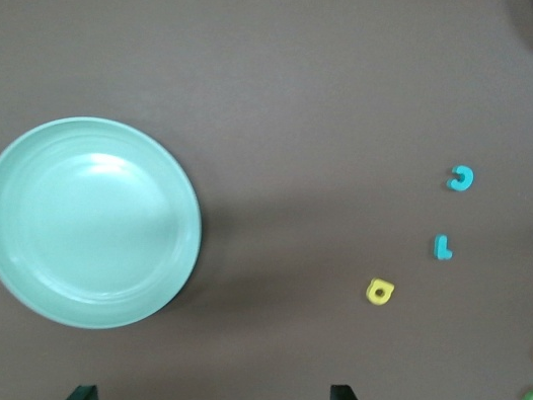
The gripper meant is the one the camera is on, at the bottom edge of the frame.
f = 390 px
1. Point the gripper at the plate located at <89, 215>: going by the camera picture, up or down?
up
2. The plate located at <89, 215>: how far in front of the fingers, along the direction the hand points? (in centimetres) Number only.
22.0
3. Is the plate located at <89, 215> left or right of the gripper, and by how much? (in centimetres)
13.5 left
